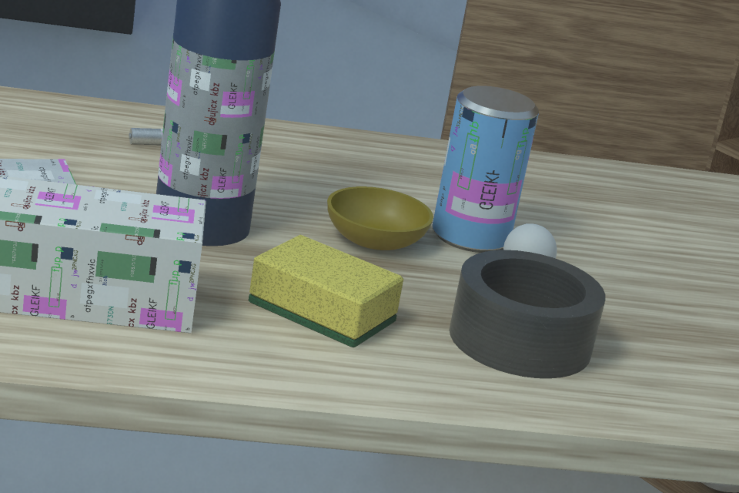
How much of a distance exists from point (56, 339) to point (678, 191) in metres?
0.669

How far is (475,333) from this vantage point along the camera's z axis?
104.4 centimetres

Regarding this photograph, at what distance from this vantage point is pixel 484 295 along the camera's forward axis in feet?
3.392

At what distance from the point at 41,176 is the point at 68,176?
0.072ft

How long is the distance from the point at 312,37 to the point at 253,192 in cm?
341.0

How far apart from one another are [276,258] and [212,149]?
0.354ft

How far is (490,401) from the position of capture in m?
1.000

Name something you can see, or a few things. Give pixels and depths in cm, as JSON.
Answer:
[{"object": "can", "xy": [484, 168], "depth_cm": 118.0}]

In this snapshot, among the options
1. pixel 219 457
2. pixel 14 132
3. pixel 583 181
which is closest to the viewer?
pixel 14 132

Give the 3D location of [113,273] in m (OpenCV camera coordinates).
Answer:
(-0.170, 0.018, 0.995)

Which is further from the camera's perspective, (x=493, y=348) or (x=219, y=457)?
(x=219, y=457)

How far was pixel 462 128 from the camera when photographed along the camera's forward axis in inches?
46.47

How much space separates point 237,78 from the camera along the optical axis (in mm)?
1092

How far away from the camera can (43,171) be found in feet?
3.939

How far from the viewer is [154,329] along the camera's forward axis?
3.333 feet

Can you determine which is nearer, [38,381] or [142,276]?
[38,381]

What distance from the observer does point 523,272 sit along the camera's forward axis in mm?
1104

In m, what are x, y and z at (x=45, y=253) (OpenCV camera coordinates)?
(-0.213, 0.005, 0.986)
